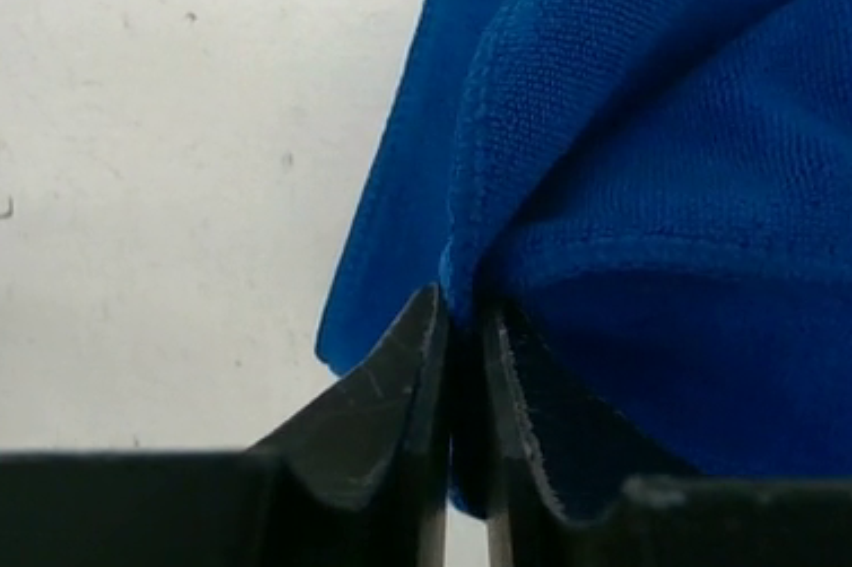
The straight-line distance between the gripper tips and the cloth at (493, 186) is 2 cm.
